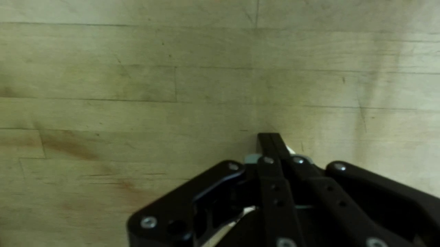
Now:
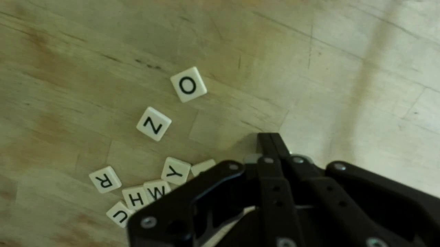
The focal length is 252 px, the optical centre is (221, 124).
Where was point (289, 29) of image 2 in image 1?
[339, 108]
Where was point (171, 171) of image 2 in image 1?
out of view
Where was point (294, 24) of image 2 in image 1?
[342, 104]
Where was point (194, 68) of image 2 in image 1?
hidden
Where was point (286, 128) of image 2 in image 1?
hidden
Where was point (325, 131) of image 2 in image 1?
[397, 175]
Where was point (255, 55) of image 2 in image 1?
[314, 138]
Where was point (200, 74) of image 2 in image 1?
hidden
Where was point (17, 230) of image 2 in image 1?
out of view
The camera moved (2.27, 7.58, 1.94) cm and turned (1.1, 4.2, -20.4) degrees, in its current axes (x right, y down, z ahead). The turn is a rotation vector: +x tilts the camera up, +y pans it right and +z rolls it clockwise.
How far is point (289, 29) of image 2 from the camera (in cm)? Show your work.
In image 1: (339, 108)
Lens distortion: small
With the camera's turn undone = (339, 108) rotated by (-1.1, -4.2, 20.4) degrees = (315, 151)
Disparity in y = 151 − 29 = 122 px
Pixels from centre = 151 − 124 = 27 px
Depth = (focal length × move down − pixels from centre × move ahead) / disparity = (252 × 7.58 − 27 × 1.94) / 122 = (1910.16 − 52.38) / 122 = 1857.78 / 122 = 15.2 cm
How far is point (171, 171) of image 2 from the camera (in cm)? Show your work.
In image 1: out of view, so can't triangulate
Depth by eye ≈ 18.6 cm
